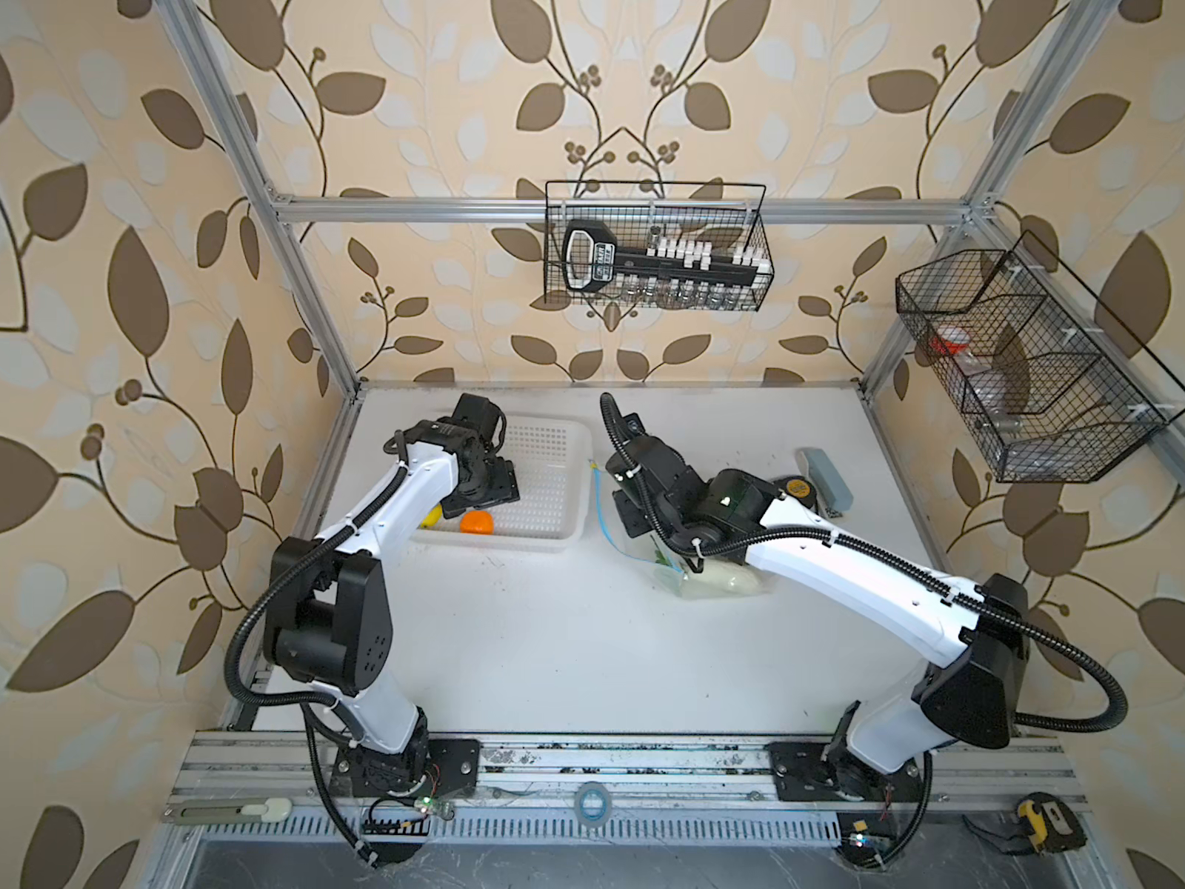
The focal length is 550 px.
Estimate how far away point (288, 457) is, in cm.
101.2
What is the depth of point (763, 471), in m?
1.09
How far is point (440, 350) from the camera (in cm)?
119.6
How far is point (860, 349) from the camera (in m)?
1.19
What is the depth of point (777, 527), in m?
0.50
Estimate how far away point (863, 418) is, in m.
1.18
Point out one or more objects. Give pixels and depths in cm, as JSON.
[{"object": "aluminium base rail", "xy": [681, 789], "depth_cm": 74.5}, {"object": "grey blue box", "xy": [832, 486], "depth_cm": 98.9}]
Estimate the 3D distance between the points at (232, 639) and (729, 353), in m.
1.05
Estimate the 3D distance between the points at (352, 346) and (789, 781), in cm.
112.2
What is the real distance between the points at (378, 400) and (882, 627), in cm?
106.3
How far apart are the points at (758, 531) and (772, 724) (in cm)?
47.1
